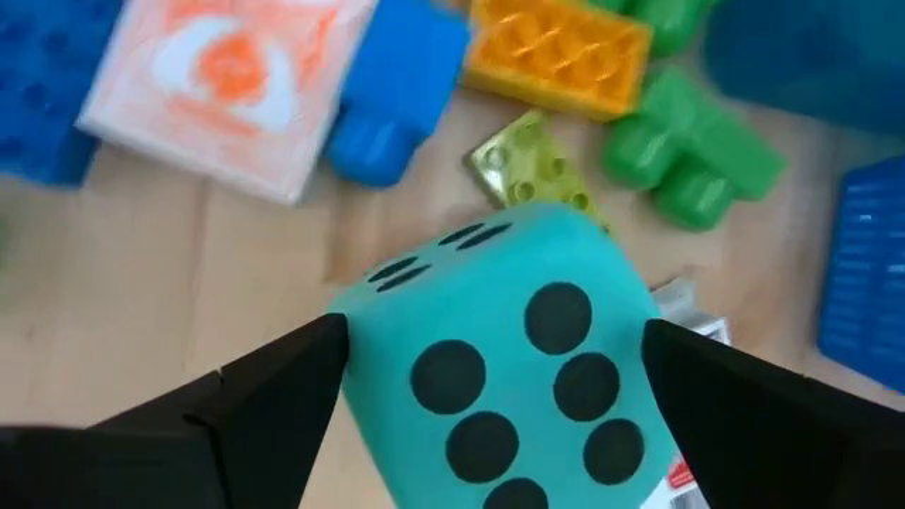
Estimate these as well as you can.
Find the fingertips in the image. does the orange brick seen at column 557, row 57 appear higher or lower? higher
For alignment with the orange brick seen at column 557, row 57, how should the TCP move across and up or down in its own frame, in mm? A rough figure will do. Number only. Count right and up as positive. [27, 65]
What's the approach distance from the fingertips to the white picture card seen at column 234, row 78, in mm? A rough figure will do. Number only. 58
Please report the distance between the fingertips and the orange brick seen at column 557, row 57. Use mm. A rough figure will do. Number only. 109
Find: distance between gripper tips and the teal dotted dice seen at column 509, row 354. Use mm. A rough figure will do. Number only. 8
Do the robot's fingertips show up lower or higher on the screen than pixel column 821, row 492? higher
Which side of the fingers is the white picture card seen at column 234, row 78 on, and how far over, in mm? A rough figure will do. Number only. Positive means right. -79
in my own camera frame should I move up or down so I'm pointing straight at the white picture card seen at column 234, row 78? up
